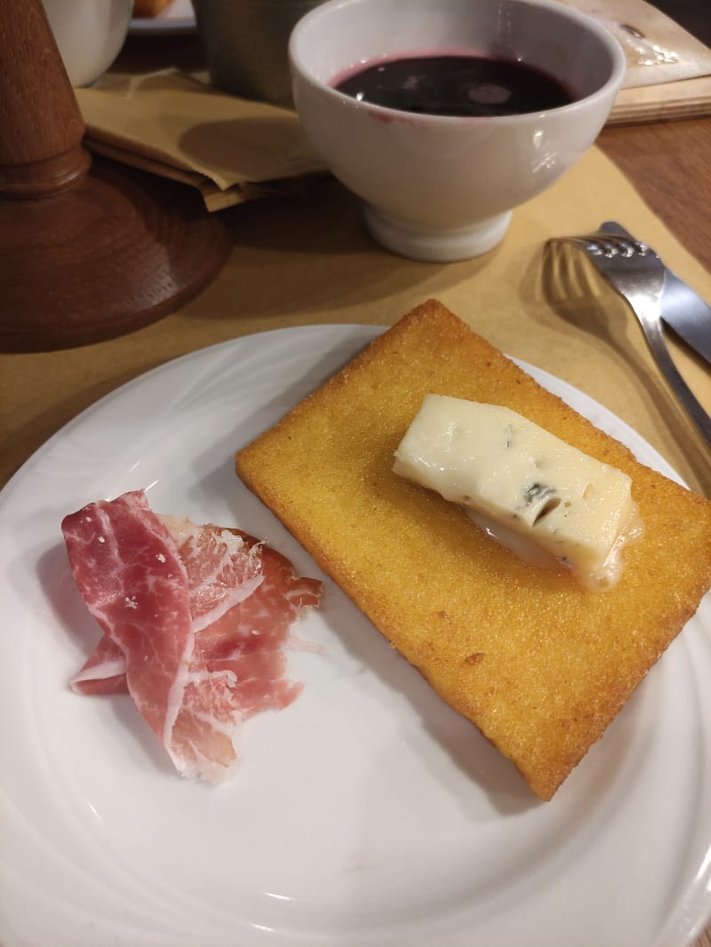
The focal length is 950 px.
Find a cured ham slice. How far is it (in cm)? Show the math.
Pixel: (185, 625)
Opposite edges: (111, 503), (233, 761)
Size in pixels = sqrt((233 - 111)^2 + (761 - 503)^2) = 285 px
Physical size ≈ 8.7 cm
Distance from the camera = focal length * physical size / size in pixels = 950 * 8.7 / 285 = 29.0 cm
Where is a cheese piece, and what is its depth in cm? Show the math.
Pixel: (522, 485)
Opposite edges: (411, 422), (624, 543)
Size in pixels = sqrt((624 - 411)^2 + (543 - 422)^2) = 245 px
Physical size ≈ 7.4 cm
Distance from the camera = focal length * physical size / size in pixels = 950 * 7.4 / 245 = 28.7 cm
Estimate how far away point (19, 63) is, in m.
0.327
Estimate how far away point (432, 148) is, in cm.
32.8
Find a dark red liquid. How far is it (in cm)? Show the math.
Pixel: (456, 85)
Opposite edges: (337, 82), (571, 97)
Size in pixels = sqrt((571 - 337)^2 + (97 - 82)^2) = 234 px
Physical size ≈ 9.1 cm
Distance from the camera = focal length * physical size / size in pixels = 950 * 9.1 / 234 = 36.9 cm
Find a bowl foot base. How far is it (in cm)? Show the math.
Pixel: (434, 237)
Opposite edges: (371, 234), (499, 239)
Size in pixels = sqrt((499 - 371)^2 + (239 - 234)^2) = 128 px
Physical size ≈ 5.5 cm
Distance from the camera = focal length * physical size / size in pixels = 950 * 5.5 / 128 = 40.8 cm
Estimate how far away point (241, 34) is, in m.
0.420
